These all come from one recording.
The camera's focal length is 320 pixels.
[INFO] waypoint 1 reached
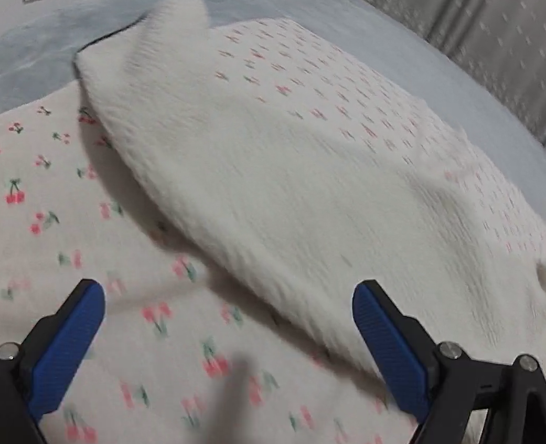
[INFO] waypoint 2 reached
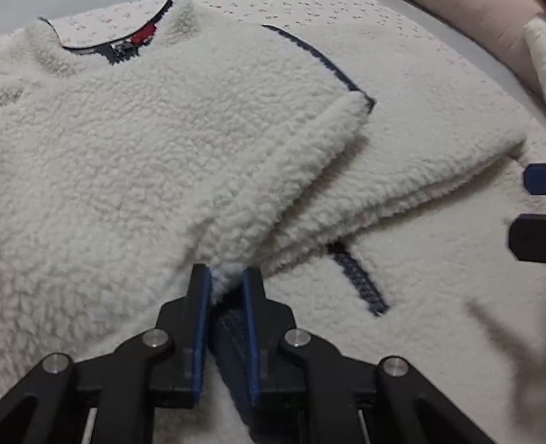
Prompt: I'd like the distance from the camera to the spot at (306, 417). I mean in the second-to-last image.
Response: Roughly 15.5 centimeters from the viewpoint.

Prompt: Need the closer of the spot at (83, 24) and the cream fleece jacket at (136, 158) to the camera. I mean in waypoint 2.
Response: The cream fleece jacket at (136, 158) is in front.

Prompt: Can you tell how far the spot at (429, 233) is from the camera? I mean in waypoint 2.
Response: Maybe 17.5 centimeters.

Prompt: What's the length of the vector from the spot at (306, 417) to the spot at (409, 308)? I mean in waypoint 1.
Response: The distance is about 9.8 centimeters.

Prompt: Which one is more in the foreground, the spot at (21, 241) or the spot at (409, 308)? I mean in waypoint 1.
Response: The spot at (21, 241) is nearer the lens.

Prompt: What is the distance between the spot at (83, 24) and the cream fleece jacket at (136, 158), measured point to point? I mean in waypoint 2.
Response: That's roughly 33.4 centimeters.

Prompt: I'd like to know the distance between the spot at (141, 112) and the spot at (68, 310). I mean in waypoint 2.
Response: Straight line: 11.5 centimeters.

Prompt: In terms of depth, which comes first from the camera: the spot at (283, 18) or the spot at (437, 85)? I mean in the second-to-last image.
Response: The spot at (283, 18) is nearer the lens.

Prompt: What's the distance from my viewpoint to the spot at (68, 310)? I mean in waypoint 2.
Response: 11.2 centimeters from the camera.

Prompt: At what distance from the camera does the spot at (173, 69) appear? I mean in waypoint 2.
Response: Around 18.8 centimeters.

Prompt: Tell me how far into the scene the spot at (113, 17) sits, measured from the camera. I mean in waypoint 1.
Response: Roughly 28.0 centimeters.

